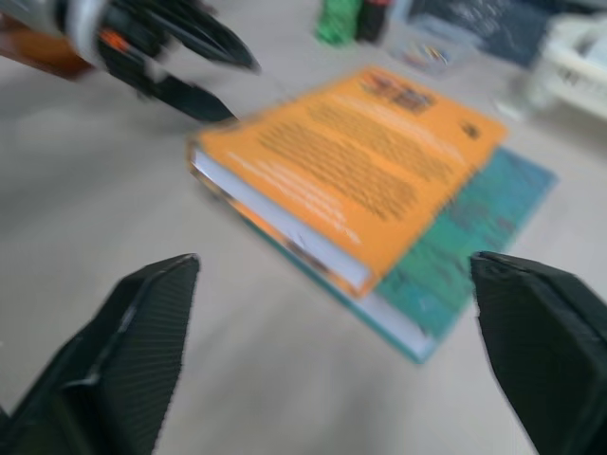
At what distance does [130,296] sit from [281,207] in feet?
0.541

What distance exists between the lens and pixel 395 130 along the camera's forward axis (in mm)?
307

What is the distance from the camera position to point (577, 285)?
71 mm

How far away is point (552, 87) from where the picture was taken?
41.9cm

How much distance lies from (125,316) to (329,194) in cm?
18.8

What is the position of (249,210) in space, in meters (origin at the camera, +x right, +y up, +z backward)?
(-0.033, 0.011, -0.256)

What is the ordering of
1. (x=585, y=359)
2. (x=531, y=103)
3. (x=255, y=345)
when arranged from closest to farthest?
1. (x=585, y=359)
2. (x=255, y=345)
3. (x=531, y=103)

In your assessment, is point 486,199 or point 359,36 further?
point 359,36

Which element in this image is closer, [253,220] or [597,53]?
[253,220]

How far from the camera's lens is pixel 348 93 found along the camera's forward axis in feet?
1.121

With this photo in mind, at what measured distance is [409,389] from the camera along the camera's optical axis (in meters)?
0.209

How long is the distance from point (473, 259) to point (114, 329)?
0.282 ft

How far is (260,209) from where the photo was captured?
0.248 m

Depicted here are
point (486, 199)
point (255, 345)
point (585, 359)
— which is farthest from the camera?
point (486, 199)

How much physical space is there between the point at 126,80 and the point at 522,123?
0.434m

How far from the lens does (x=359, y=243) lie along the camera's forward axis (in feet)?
0.710

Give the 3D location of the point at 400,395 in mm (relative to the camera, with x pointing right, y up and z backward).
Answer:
(57, -94, -206)

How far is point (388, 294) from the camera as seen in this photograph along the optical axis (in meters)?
0.230

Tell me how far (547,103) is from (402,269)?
0.382 m

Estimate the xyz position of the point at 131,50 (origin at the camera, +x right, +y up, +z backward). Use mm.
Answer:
(-114, 120, -252)

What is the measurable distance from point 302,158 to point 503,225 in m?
0.167

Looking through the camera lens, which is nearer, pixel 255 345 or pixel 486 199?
pixel 255 345

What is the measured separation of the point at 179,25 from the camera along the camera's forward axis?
9.12 inches
